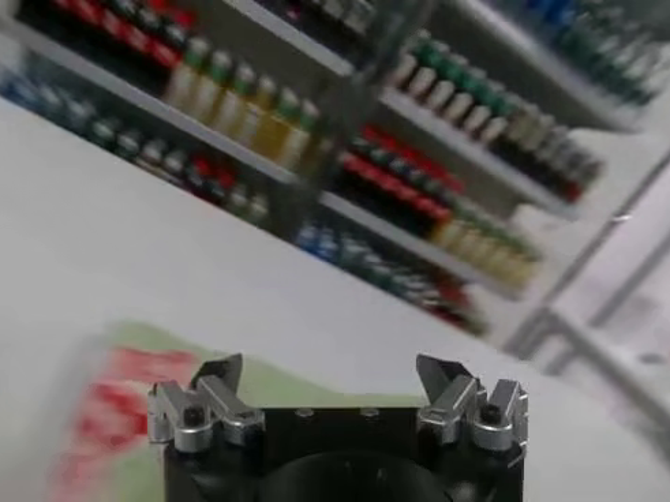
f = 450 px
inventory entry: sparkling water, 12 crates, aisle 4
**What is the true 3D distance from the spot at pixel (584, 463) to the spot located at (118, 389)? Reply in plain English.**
Estimated: 1.8 feet.

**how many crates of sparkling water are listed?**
12 crates

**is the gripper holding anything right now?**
no, its jaws are open and there's nothing between them.

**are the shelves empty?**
no, they're lined with bottles.

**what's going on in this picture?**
it's a blurry, tilted view over an open gripper, showing shelves lined with rows of bottles beyond a pale surface with a green and red patch on it.

